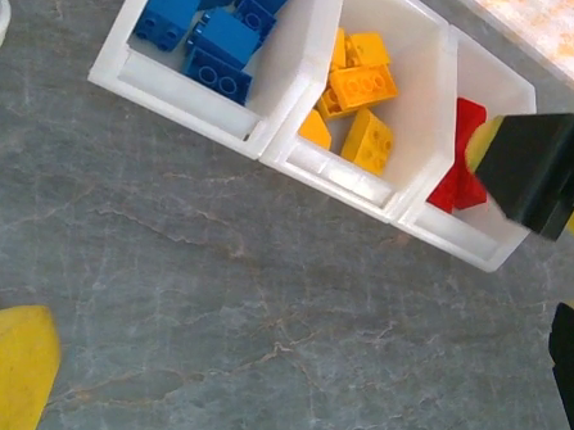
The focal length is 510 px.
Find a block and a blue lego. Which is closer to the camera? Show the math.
Block: pixel (367, 146), depth ≈ 39.6 cm
Blue lego: pixel (170, 9), depth ≈ 34.0 cm
Comparison: 34.0 < 39.6
Answer: blue lego
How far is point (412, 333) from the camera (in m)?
0.40
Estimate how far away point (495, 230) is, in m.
0.44
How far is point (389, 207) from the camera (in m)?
0.38
